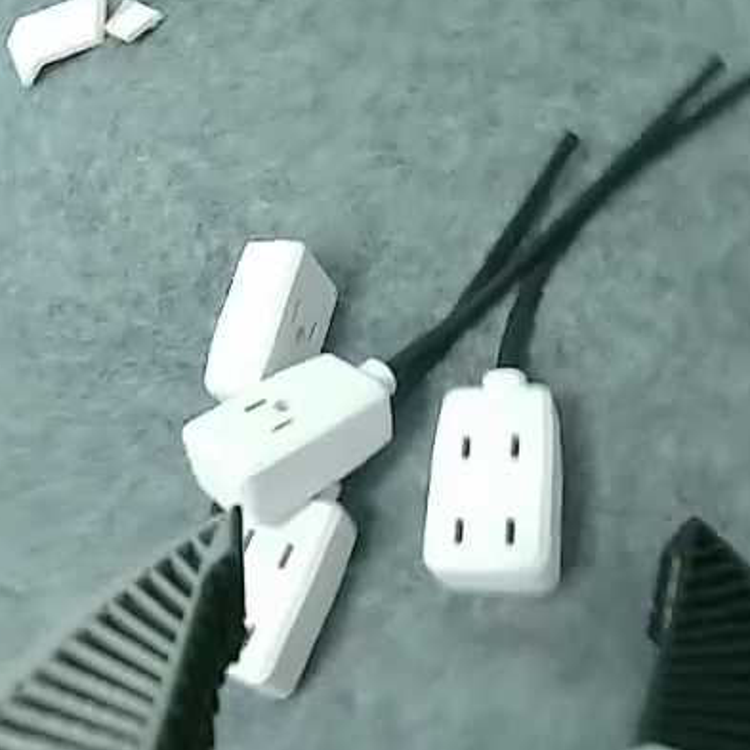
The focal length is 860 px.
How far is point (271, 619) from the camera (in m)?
0.19
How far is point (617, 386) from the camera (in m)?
0.20
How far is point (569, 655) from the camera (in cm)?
18.4
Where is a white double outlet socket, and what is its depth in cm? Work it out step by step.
Pixel: (493, 485)
Endpoints: (491, 592), (496, 369)
Span in the image = √((496 − 491)² + (592 − 369)²) = 223 px
Physical span ≈ 5.1 cm
Distance from the camera = focal length × physical span ÷ span in the image = 860 × 5.1 ÷ 223 = 19.7 cm
